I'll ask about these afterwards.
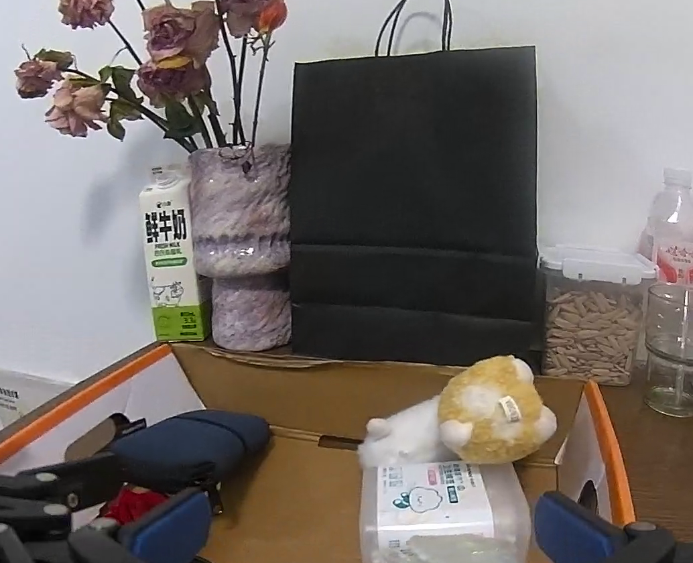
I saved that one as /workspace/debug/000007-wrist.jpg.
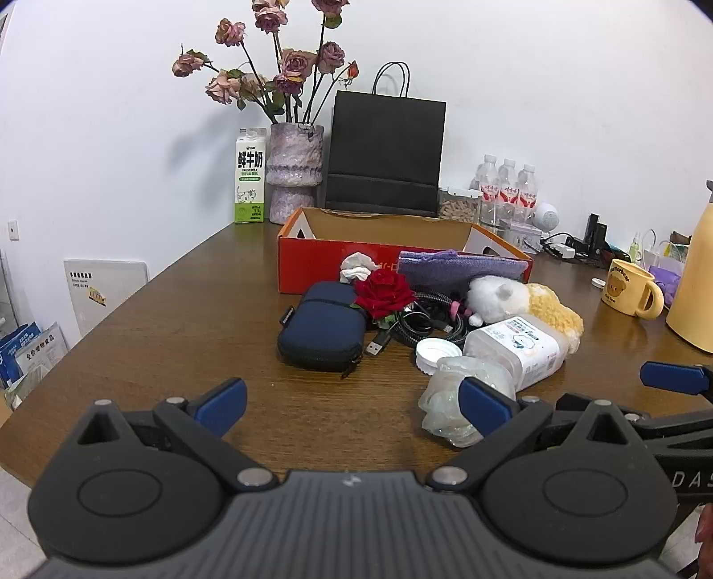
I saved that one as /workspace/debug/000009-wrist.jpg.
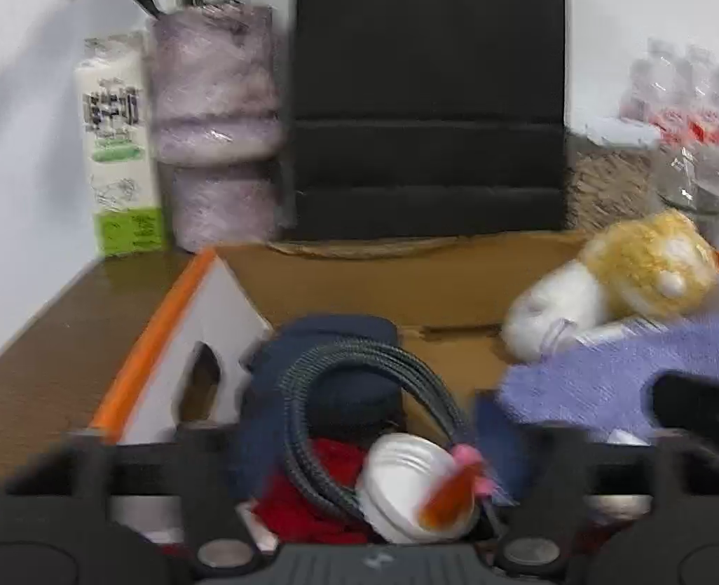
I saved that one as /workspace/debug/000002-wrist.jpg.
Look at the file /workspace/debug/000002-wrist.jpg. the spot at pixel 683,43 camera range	0.51 m
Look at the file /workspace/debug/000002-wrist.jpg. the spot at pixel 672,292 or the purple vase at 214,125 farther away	the purple vase at 214,125
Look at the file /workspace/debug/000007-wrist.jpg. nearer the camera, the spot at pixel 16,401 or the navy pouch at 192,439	the navy pouch at 192,439
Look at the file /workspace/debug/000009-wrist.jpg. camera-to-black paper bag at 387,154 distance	0.70 m
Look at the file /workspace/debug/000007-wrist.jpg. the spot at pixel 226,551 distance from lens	0.25 m
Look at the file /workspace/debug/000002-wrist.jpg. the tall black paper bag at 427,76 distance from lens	0.44 m
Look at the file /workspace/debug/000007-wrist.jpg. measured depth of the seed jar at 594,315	0.44 m
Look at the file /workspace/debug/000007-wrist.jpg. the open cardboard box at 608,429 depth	0.23 m
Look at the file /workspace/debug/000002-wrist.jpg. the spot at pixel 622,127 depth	0.46 m
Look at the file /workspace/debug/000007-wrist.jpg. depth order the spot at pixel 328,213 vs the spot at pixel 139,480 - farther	the spot at pixel 328,213
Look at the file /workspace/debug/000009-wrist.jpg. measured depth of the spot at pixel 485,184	0.78 m
